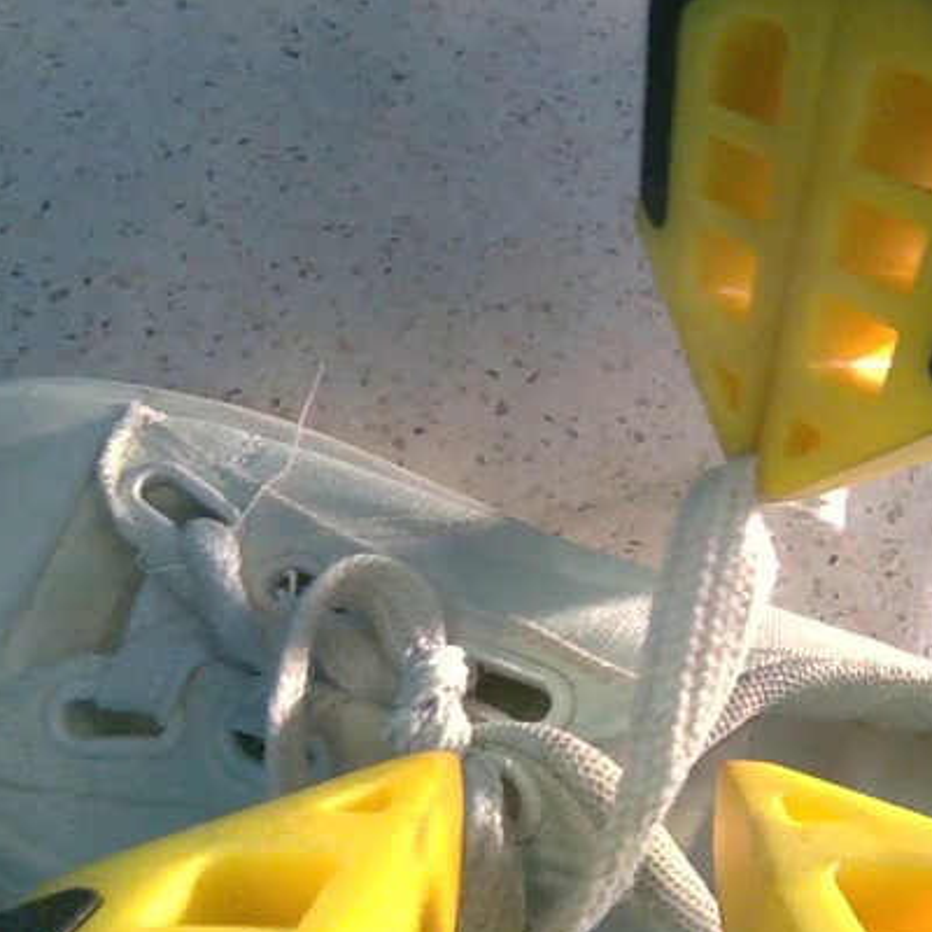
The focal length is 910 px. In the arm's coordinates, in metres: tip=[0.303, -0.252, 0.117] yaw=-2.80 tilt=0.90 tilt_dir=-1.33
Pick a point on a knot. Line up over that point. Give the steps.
Knot: pixel (429, 723)
Where the gripper would land: (576, 821)
Error right in the picture ≈ -0.018 m
Error up in the picture ≈ 0.011 m
Picture right, in the arm's axes = (cos(yaw), sin(yaw)) = (cos(-2.80), sin(-2.80)) = (-0.942, -0.335)
Picture up, in the arm's axes = (-sin(yaw), cos(yaw)) = (0.335, -0.942)
Move = error right · picture right + error up · picture up = -0.018 · (-0.942, -0.335) + 0.011 · (0.335, -0.942) = (0.021, -0.004) m
Goal = tip + move = (0.303, -0.252) + (0.021, -0.004) = (0.324, -0.256) m
Length of the move = √(0.021² + (-0.004)²) = 0.021 m
Already lined up (within 0.02 m)? 0.021 ≥ 0.02, so no
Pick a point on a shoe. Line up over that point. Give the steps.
Shoe: pixel (136, 613)
Where the gripper would land: (576, 821)
Error right in the picture ≈ -0.070 m
Error up in the picture ≈ 0.033 m
Picture right, in the arm's axes = (cos(yaw), sin(yaw)) = (cos(-2.80), sin(-2.80)) = (-0.942, -0.335)
Picture up, in the arm's axes = (-sin(yaw), cos(yaw)) = (0.335, -0.942)
Move = error right · picture right + error up · picture up = -0.070 · (-0.942, -0.335) + 0.033 · (0.335, -0.942) = (0.077, -0.008) m
Goal = tip + move = (0.303, -0.252) + (0.077, -0.008) = (0.380, -0.260) m
Length of the move = √(0.077² + (-0.008)²) = 0.077 m
Already lined up (within 0.02 m)? 0.077 ≥ 0.02, so no
